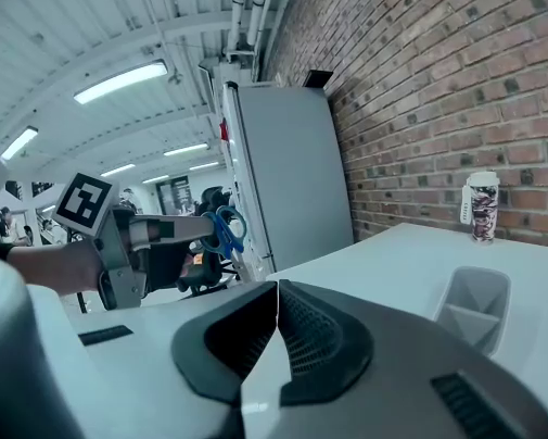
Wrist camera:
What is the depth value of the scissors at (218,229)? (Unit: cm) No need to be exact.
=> 22 centimetres.
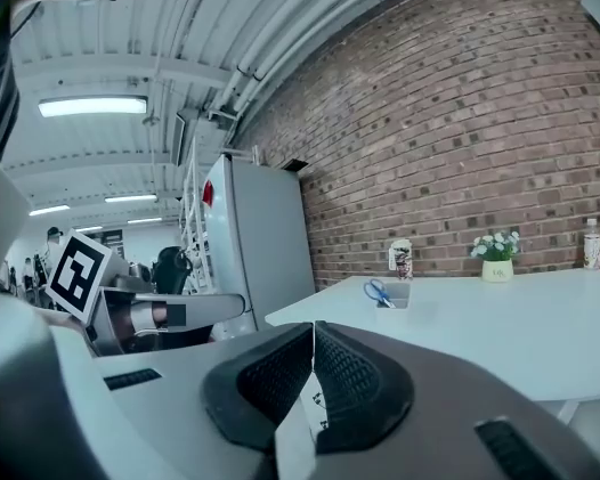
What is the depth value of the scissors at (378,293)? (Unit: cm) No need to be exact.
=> 43 centimetres.
